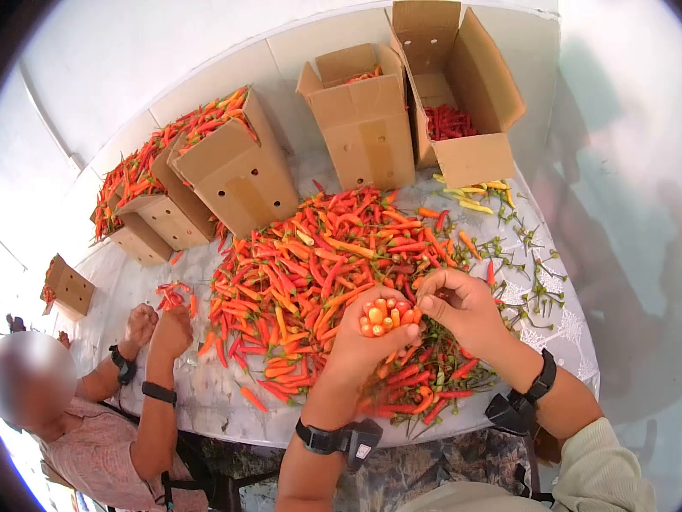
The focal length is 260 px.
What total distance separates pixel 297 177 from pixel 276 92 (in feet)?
0.800

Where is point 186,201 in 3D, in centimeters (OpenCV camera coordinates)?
(-35.0, -12.5, 50.9)

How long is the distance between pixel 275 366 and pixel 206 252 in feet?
1.191

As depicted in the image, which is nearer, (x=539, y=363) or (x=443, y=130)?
(x=539, y=363)

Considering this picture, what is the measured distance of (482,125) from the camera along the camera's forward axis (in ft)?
1.426

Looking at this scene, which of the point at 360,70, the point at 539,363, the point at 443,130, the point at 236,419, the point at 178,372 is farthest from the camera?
the point at 360,70

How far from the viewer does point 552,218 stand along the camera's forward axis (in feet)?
2.451

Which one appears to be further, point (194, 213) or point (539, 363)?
point (194, 213)

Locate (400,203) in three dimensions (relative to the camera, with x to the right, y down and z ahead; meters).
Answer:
(0.116, -0.104, 0.500)

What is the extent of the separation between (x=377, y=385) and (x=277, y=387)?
15.1cm

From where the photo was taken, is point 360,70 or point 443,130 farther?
point 360,70

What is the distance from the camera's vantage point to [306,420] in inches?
10.20

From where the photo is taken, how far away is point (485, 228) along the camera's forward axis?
415 mm

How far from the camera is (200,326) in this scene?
0.467 meters

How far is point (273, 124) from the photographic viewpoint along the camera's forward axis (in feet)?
1.952

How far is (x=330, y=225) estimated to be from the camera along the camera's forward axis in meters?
0.427

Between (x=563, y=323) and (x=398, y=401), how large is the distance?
282mm

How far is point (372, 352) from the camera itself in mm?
247

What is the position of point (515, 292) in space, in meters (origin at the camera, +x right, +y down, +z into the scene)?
(0.269, 0.056, 0.339)

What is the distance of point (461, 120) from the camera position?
1.580 feet

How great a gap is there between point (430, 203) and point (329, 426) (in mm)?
416

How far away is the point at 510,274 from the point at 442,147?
232 millimetres

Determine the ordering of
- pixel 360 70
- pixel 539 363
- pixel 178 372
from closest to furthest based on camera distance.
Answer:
pixel 539 363, pixel 178 372, pixel 360 70
